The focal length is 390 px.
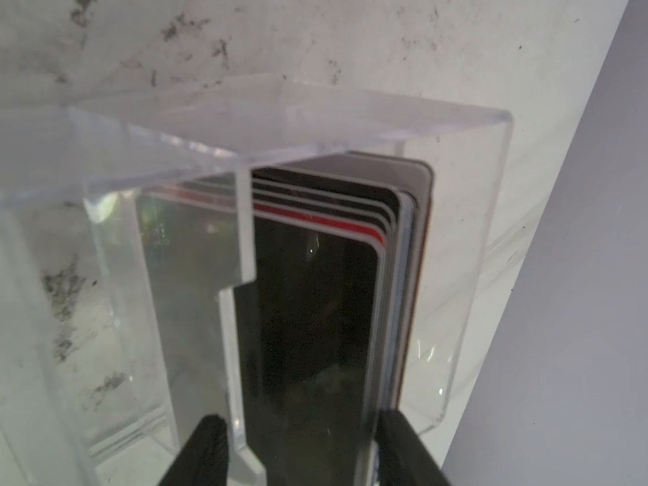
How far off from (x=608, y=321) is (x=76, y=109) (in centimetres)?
43.8

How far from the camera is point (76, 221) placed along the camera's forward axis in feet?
0.314

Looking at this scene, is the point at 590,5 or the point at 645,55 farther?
the point at 645,55

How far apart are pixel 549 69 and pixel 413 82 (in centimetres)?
13.5

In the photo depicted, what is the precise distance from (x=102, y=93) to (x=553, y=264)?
0.421 meters

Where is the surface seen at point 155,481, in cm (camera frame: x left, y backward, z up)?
(6.6, -15.2, -8.5)

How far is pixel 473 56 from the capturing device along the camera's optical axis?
0.604ft

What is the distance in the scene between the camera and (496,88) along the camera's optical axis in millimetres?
210

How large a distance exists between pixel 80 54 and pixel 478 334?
0.341 meters

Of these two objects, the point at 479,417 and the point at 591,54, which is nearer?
the point at 591,54

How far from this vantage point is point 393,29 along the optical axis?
0.469ft

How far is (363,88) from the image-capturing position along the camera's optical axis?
0.472 feet

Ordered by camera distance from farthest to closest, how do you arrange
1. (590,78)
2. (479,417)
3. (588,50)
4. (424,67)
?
(479,417)
(590,78)
(588,50)
(424,67)

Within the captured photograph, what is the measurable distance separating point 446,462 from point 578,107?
396 mm

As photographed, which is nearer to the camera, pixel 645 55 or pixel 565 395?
pixel 645 55

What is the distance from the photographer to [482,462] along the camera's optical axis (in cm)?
46.8

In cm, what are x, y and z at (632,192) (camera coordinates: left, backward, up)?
(-26.7, -35.3, 4.3)

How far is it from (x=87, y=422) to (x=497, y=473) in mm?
464

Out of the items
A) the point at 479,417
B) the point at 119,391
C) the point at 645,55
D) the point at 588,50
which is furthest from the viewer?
the point at 479,417

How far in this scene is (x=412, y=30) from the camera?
0.491 feet

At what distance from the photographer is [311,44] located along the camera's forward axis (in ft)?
0.399

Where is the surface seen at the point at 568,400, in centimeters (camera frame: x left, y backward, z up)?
(-23.5, -40.4, -14.1)

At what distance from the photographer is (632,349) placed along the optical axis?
0.366 metres
